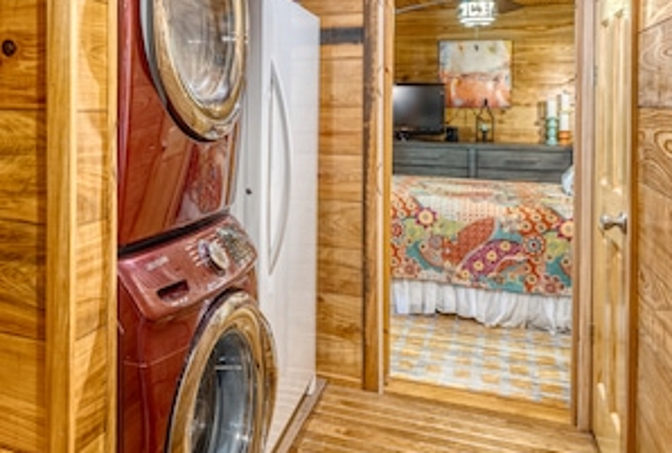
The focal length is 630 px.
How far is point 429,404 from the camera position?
128 inches

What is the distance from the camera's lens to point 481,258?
170 inches

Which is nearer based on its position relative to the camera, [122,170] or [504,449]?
[122,170]

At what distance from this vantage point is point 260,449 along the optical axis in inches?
75.2

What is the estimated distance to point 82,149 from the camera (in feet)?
3.62

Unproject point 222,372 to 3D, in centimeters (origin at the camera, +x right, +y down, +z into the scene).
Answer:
(-34, 42, 187)

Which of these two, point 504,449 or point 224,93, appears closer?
point 224,93

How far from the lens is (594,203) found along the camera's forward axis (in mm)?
2974

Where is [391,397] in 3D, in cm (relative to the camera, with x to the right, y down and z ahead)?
(23, 80, 327)

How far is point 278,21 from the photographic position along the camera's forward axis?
2.25 metres

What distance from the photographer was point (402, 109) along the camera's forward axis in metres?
7.34

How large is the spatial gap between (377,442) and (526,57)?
5.43 m

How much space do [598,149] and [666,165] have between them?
1.08 meters

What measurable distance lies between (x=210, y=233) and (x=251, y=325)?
28 cm

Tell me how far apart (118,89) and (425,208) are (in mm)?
3394

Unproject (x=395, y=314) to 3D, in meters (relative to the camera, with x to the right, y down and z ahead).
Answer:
(0.36, 0.57, 4.56)

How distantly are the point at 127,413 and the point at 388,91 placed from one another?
2161 mm

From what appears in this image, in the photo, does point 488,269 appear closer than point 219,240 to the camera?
No

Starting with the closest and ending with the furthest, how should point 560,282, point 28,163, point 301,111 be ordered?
point 28,163 → point 301,111 → point 560,282

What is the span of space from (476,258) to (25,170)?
3.54 meters

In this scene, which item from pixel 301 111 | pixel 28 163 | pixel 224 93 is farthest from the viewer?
pixel 301 111

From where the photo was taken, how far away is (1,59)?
106cm

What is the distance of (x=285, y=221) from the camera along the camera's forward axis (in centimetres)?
249
